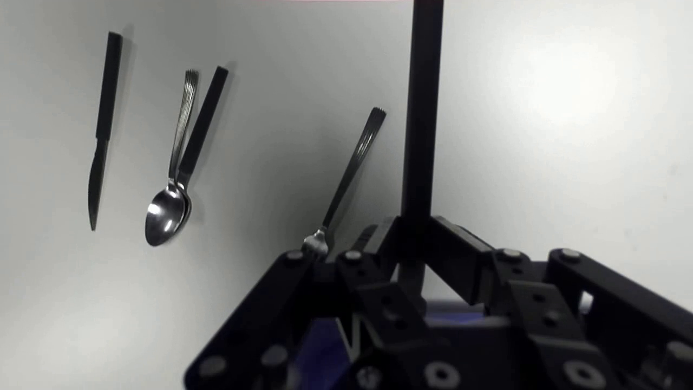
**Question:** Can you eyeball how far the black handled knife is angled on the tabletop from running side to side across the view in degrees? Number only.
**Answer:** 73

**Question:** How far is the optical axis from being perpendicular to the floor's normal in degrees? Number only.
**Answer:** 75

